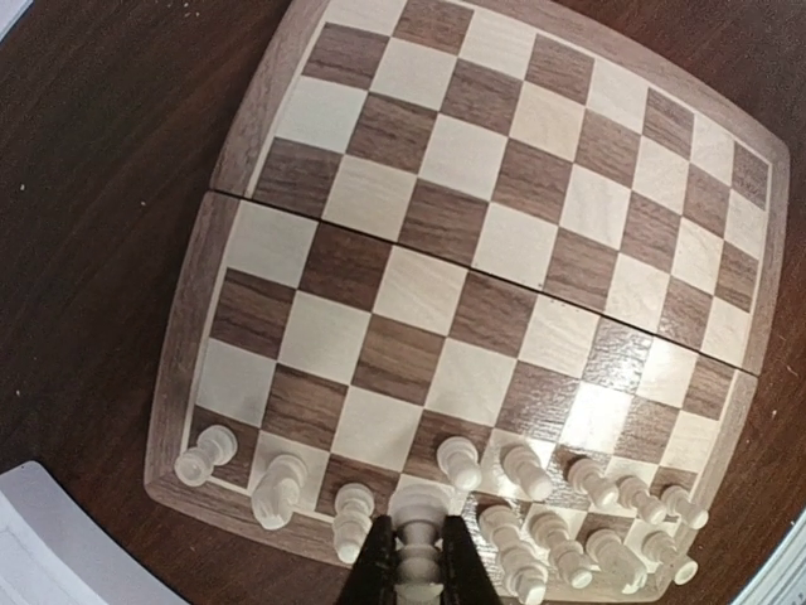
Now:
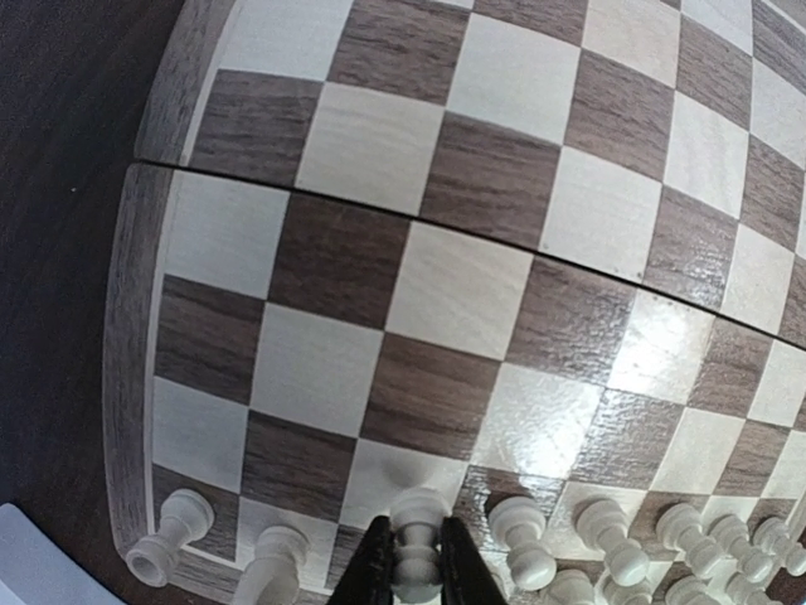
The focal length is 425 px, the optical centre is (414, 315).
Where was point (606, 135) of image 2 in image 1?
[520, 194]
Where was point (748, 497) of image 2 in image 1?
[647, 462]
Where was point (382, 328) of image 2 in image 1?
[370, 311]
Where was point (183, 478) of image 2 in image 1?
[217, 416]
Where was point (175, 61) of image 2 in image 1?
[243, 125]
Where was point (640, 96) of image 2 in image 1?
[547, 168]
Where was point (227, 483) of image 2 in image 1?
[252, 419]
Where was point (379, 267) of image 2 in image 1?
[371, 272]
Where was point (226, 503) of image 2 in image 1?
[247, 436]
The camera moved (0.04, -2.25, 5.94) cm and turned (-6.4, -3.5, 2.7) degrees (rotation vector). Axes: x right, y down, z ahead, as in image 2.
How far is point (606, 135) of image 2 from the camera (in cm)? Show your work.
Match in image 1: (520, 194)
Lens distortion: too large to triangulate
Depth ~ 9.6 cm
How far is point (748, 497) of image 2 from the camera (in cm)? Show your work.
Match in image 1: (647, 462)
Lens distortion: too large to triangulate
Depth ~ 11.6 cm
